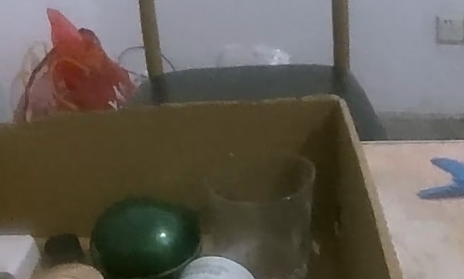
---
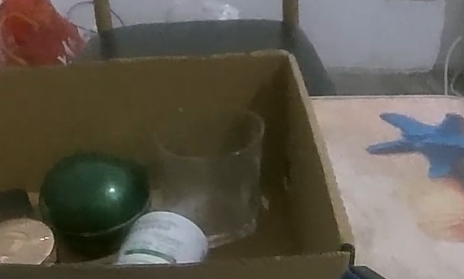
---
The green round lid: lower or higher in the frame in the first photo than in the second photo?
lower
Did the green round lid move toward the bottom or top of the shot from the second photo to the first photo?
bottom
